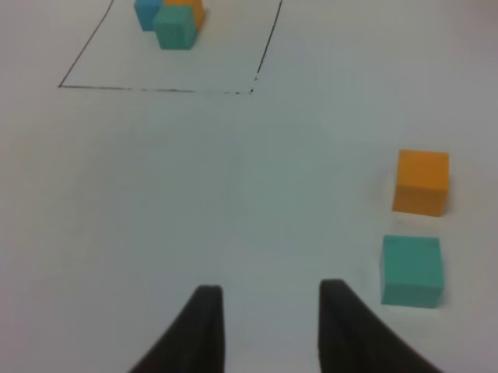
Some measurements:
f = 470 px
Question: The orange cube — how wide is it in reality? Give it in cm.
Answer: 4.1 centimetres

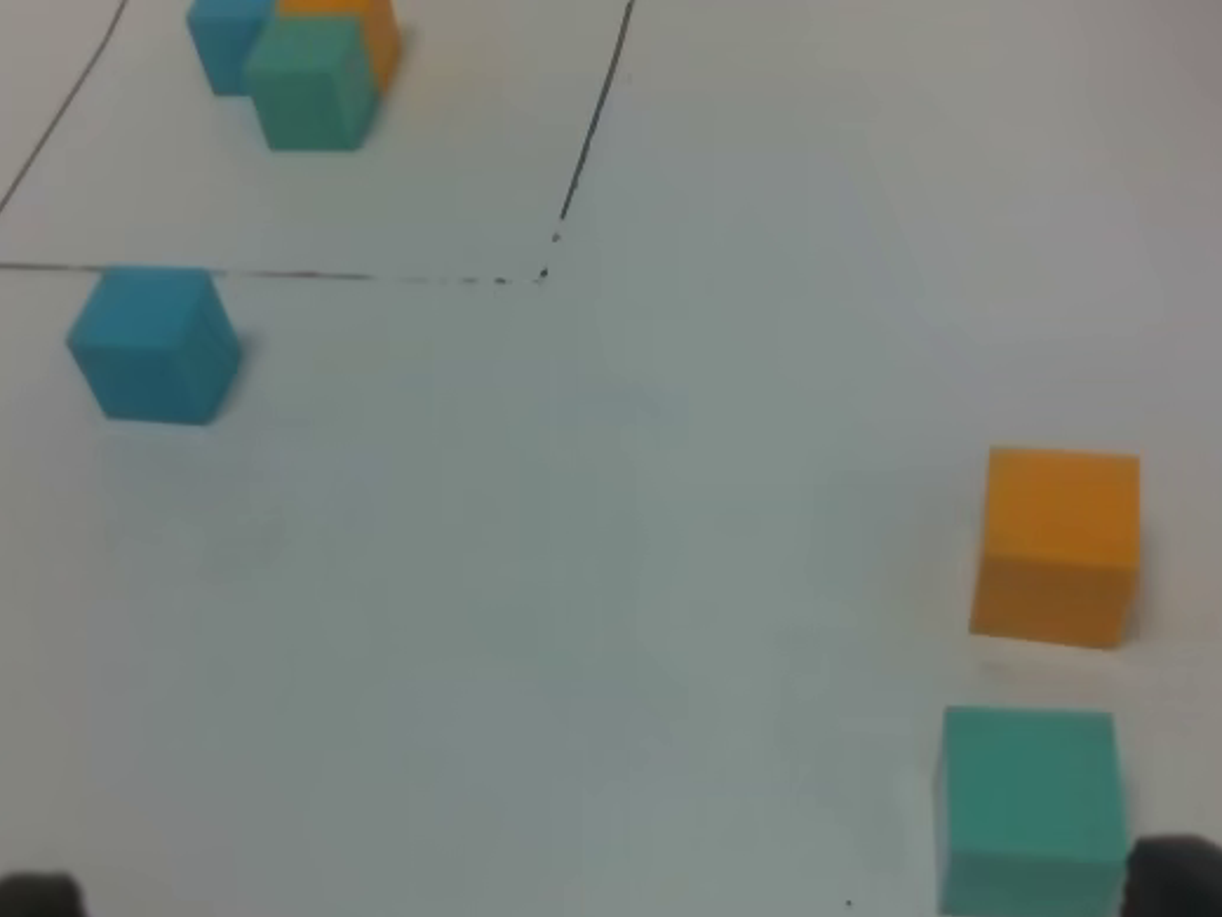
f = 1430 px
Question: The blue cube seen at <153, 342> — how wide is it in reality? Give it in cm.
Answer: 6.1 centimetres

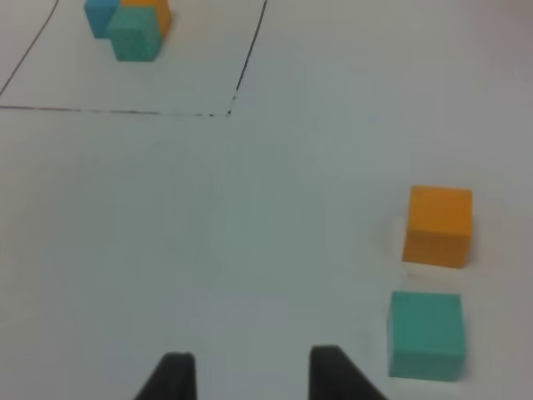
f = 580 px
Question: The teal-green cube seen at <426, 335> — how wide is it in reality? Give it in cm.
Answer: 4.1 centimetres

